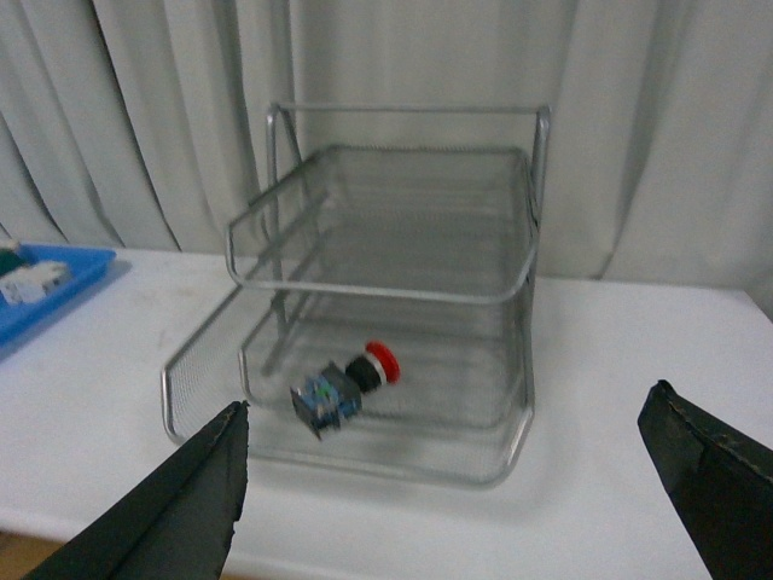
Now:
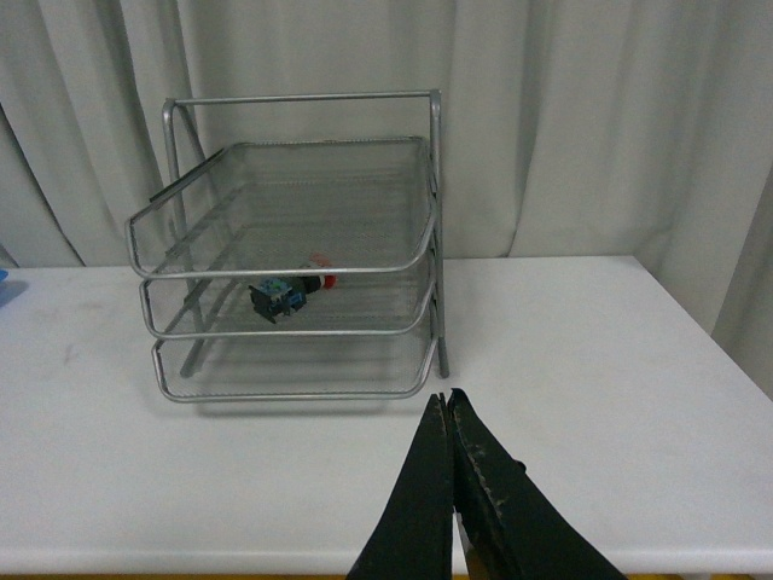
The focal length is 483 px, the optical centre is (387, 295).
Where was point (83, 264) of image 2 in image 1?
[180, 249]
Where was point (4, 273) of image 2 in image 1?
[113, 253]
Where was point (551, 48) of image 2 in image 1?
[678, 59]
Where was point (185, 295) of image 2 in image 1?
[272, 297]
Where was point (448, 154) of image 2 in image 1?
[548, 167]
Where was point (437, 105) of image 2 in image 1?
[546, 123]
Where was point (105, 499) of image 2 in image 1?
hidden
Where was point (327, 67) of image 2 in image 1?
[430, 72]
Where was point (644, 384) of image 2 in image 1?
hidden
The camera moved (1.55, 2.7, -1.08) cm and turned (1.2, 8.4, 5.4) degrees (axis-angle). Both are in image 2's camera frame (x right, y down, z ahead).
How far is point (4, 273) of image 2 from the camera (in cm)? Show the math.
In image 1: (113, 253)
Lens distortion: small
Without the rotation = (113, 253) rotated by (-1.2, -8.4, -5.4) degrees = (8, 292)
Parallax in y = 292 − 273 = 19 px
Pixels from centre = 292 − 295 = -3 px
Depth = (focal length × move down − pixels from centre × move ahead) ÷ parallax = (483 × 2.7 − (-3) × (-1.08)) ÷ 19 = (1304.1 − 3.24) ÷ 19 = 1300.86 ÷ 19 = 68.5 cm
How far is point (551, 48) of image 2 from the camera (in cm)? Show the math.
In image 1: (678, 59)
Lens distortion: small
Without the rotation = (678, 59) rotated by (-1.2, -8.4, -5.4) degrees = (566, 66)
Parallax in y = 66 − 48 = 18 px
Pixels from centre = 66 − 295 = -229 px
Depth = (focal length × move down − pixels from centre × move ahead) ÷ parallax = (483 × 2.7 − (-229) × (-1.08)) ÷ 18 = (1304.1 − 247.32) ÷ 18 = 1056.78 ÷ 18 = 58.7 cm
